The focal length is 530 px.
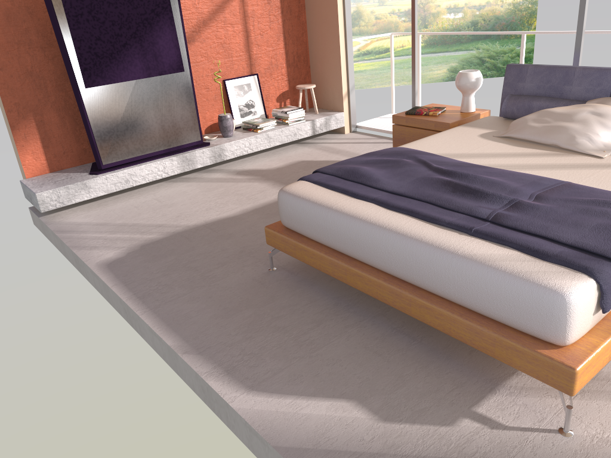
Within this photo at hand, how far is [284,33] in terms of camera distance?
6.27m

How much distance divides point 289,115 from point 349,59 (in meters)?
1.03

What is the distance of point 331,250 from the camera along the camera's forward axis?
9.61 ft

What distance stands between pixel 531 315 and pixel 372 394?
748 millimetres

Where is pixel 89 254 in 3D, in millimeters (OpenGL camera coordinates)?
(-1598, -187, -3909)

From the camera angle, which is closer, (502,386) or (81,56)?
(502,386)

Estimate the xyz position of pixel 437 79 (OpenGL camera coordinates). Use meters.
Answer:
(5.63, 6.43, -22.66)

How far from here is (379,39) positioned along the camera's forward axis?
22039mm

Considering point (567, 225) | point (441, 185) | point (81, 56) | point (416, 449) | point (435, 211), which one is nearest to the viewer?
point (416, 449)

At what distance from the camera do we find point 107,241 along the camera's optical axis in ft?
13.4

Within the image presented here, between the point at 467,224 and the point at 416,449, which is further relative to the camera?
the point at 467,224

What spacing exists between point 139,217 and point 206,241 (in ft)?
2.98

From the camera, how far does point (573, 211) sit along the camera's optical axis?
2.42m

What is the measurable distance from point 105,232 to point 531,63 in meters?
22.4

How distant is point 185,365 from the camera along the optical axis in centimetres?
265

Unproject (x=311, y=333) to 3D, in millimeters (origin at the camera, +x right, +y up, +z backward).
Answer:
(33, -543, -2758)

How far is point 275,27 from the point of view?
618 centimetres

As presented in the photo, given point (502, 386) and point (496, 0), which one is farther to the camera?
point (496, 0)

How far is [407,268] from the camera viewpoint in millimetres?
2462

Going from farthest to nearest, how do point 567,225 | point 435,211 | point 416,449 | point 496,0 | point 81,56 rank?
1. point 496,0
2. point 81,56
3. point 435,211
4. point 567,225
5. point 416,449

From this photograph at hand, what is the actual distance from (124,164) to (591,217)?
4.07 metres

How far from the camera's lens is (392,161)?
334 centimetres

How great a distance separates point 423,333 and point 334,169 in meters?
1.17
